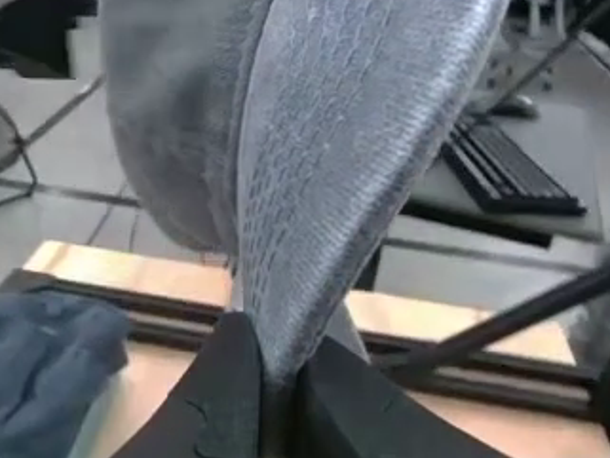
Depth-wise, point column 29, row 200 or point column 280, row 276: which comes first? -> Point column 280, row 276
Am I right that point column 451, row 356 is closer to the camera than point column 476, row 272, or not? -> Yes
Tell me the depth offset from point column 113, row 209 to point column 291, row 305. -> -101.0 inches
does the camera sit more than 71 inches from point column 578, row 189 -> No
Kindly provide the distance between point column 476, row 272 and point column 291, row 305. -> 99.8 inches
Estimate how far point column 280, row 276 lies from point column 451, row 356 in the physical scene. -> 26.0 inches
